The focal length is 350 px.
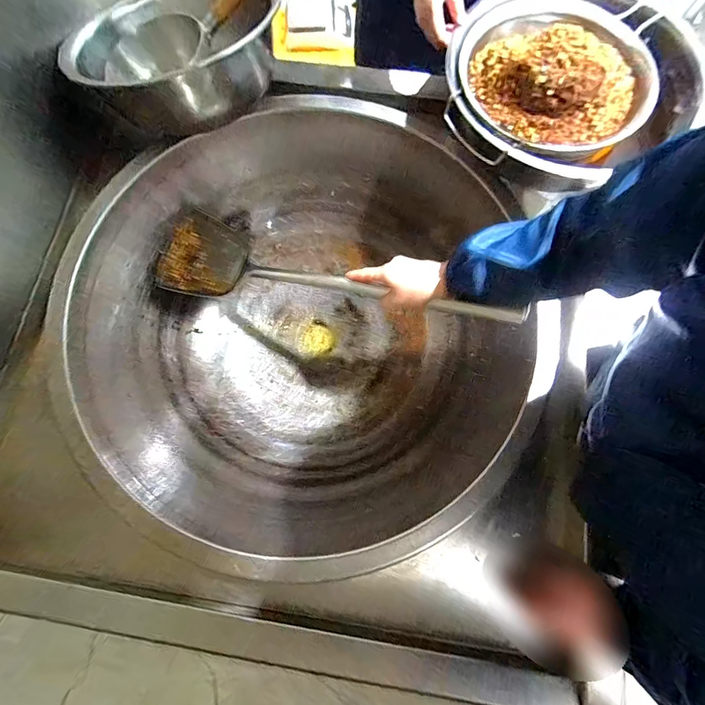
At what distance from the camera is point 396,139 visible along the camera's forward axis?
2.128 ft

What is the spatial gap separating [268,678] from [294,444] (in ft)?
1.094

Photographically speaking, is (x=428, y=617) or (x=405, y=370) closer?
(x=428, y=617)

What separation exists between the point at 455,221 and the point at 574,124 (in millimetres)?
235

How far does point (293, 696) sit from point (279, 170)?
0.838 m

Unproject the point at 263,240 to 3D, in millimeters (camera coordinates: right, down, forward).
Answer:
(-196, -247, 770)

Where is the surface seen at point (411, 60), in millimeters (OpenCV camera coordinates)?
(136, -669, 800)

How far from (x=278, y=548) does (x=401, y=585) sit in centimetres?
21.0

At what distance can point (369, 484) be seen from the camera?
592 millimetres

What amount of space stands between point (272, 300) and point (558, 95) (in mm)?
604

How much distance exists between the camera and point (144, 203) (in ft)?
2.096

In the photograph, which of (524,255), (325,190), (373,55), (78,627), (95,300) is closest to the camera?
(524,255)

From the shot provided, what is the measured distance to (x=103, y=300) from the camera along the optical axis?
606mm

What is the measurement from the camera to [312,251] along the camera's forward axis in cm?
79.3

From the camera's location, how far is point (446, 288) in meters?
0.446

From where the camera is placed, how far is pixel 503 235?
0.410 meters

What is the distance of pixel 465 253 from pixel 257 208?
508mm

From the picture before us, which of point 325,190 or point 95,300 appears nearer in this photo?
point 95,300

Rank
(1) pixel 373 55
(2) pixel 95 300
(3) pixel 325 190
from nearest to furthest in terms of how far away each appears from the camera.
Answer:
(2) pixel 95 300 → (3) pixel 325 190 → (1) pixel 373 55

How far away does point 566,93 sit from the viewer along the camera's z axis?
0.464 metres

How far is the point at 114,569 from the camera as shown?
51.0cm

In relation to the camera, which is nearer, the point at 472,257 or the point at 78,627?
the point at 472,257

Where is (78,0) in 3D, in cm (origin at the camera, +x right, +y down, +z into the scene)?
(-47.0, -60.3, 59.8)
